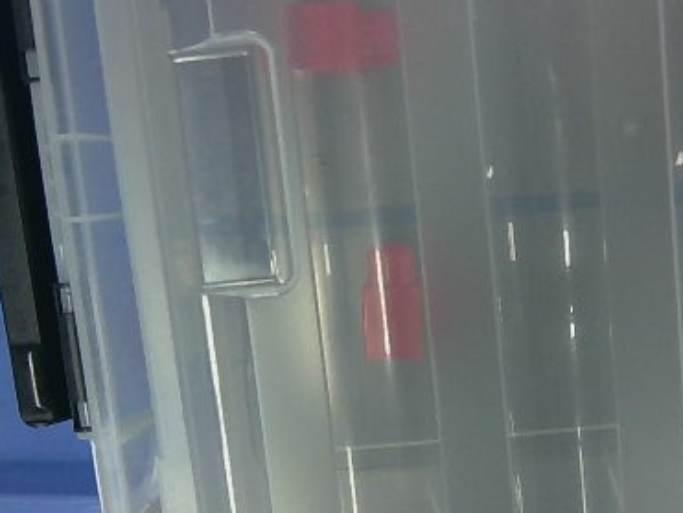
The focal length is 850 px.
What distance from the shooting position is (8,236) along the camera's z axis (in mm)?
319

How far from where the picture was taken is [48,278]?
0.321m

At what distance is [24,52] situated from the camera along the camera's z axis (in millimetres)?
301

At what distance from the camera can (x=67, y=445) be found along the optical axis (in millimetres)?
475

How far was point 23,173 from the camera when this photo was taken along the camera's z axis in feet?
1.040
